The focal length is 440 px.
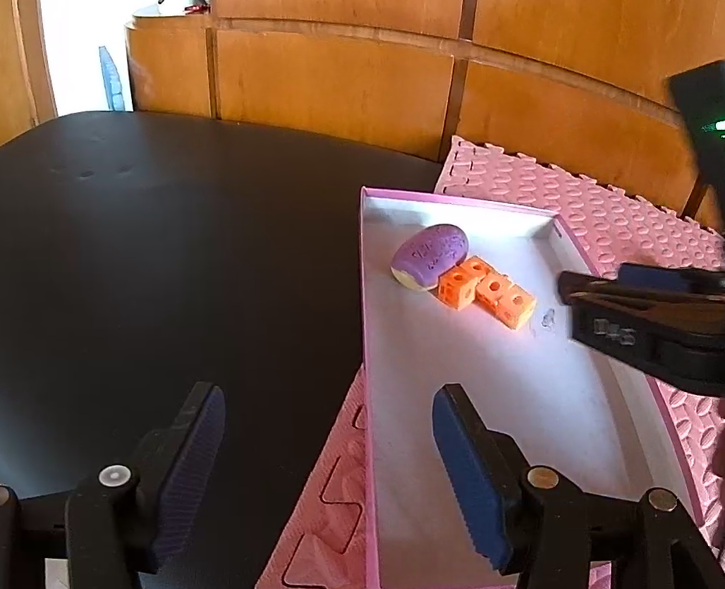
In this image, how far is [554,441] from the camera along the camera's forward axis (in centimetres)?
22.6

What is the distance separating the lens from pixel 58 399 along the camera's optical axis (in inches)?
9.39

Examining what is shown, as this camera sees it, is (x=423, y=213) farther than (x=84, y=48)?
No

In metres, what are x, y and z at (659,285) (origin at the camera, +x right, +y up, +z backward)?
(0.157, 0.003, -0.189)

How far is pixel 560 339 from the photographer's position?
287 mm

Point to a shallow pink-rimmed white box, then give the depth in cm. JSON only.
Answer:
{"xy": [507, 419], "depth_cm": 23.6}

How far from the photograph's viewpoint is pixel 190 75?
0.615m

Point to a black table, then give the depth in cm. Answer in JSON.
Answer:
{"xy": [118, 264], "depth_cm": 34.7}

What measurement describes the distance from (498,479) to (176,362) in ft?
0.806

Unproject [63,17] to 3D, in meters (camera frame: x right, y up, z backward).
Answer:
(-1.128, 1.059, -1.110)

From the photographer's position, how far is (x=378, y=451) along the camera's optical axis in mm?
213

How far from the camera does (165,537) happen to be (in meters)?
0.065

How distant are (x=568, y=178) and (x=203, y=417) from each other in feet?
1.764

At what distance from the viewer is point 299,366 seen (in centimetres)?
27.9

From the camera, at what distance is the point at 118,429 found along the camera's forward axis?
0.228 metres

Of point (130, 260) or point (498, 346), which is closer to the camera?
point (498, 346)

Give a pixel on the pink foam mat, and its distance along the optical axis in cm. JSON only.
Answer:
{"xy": [599, 214], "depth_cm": 44.3}

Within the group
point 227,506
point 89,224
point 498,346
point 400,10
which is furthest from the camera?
point 400,10

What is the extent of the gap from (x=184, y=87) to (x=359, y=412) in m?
0.655

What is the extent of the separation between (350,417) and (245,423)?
6.4 centimetres
